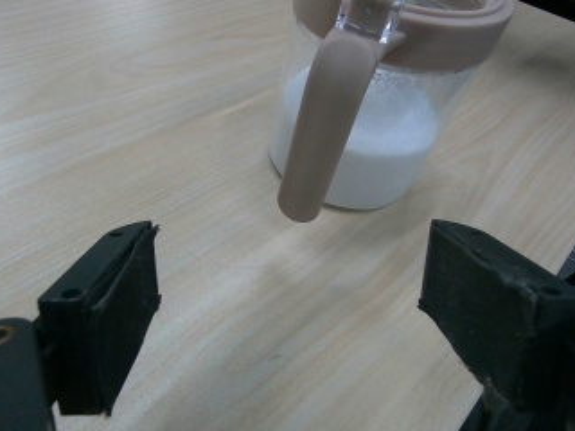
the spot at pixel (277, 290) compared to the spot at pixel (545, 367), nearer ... the spot at pixel (545, 367)
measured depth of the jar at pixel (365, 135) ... 16.3 cm
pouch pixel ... can't see any pouch
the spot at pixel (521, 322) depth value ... 6.9 cm
